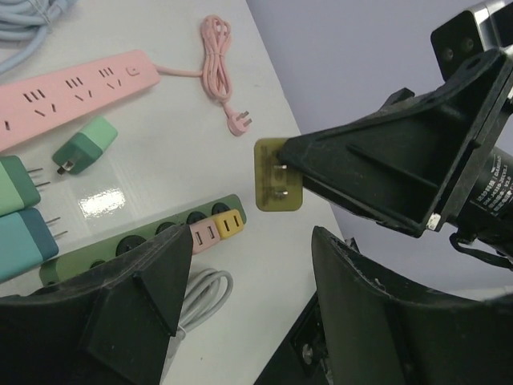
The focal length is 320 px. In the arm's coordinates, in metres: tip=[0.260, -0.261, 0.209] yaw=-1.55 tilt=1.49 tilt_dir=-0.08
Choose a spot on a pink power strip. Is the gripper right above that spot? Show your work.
Pink power strip: pixel (36, 104)
Spot straight below the gripper: (62, 291)
Gap right in the picture ≈ -0.078 m
Gap up in the picture ≈ 0.133 m
Picture right, in the arm's axes = (cos(yaw), sin(yaw)) = (cos(-1.55), sin(-1.55)) = (0.021, -1.000)
Picture up, in the arm's axes = (-sin(yaw), cos(yaw)) = (1.000, 0.021)
Move = gap right · picture right + gap up · picture up = -0.078 · (0.021, -1.000) + 0.133 · (1.000, 0.021) = (0.131, 0.081) m
New position = tip + move = (0.260, -0.261) + (0.131, 0.081) = (0.391, -0.180) m
Length of the move = √(0.131² + 0.081²) = 0.154 m
Lined up (within 0.02 m)? 0.154 ≥ 0.02, so no
